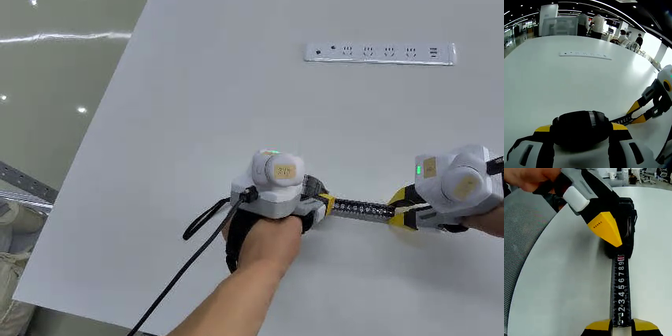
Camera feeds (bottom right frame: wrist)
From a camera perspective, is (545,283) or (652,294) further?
(545,283)

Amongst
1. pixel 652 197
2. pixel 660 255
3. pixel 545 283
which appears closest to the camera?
pixel 660 255

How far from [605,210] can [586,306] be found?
130mm

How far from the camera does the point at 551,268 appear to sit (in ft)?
0.681

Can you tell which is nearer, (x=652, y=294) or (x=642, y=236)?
(x=652, y=294)

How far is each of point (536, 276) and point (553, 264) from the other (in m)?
0.049

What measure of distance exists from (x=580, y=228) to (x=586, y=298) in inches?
7.19

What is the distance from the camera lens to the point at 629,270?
0.152 meters

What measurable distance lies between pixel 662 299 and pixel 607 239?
0.111m

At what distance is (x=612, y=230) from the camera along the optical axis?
125mm

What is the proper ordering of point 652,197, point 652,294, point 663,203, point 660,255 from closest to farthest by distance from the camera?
point 652,294 → point 660,255 → point 663,203 → point 652,197

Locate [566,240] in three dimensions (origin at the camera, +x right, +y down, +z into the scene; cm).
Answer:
(-5.2, -2.9, 25.4)

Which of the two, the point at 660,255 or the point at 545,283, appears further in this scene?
the point at 545,283

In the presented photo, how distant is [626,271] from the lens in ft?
0.442

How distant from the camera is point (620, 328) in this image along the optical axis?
99 millimetres

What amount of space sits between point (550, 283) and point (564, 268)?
0.127ft

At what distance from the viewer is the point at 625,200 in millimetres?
142

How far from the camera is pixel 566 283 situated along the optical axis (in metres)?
0.171

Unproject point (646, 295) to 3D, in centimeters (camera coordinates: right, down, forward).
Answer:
(7.6, 5.8, 11.9)

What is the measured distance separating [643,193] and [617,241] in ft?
1.294

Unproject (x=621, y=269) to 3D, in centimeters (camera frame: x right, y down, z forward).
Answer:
(4.5, 2.4, 13.9)

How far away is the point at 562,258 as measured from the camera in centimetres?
21.5

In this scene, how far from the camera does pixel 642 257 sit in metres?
0.161
